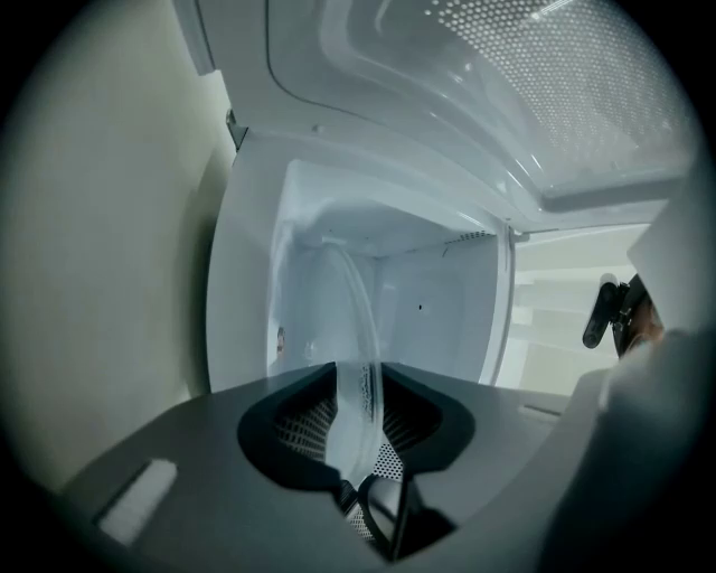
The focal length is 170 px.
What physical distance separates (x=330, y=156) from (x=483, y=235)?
148mm

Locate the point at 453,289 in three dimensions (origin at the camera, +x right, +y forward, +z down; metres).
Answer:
(0.110, 0.178, 0.005)

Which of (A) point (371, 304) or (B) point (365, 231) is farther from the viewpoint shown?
(A) point (371, 304)

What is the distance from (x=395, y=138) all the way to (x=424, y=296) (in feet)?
0.67

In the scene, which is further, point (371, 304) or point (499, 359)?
point (371, 304)

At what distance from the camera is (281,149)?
0.07 m

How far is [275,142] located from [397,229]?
0.563 feet

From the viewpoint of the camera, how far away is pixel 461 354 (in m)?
0.15

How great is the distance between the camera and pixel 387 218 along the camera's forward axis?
0.19 meters

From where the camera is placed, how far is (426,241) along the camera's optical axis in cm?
20.2

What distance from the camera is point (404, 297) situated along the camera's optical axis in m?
0.28

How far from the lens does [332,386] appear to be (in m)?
0.10

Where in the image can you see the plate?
(356, 335)

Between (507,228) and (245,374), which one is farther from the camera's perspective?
(507,228)

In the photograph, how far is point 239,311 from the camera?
6.6cm

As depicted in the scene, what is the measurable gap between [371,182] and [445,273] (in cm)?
14.5

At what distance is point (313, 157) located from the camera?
0.07 metres

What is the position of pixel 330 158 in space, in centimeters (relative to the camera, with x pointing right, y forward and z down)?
(-1.4, 7.7, -6.7)
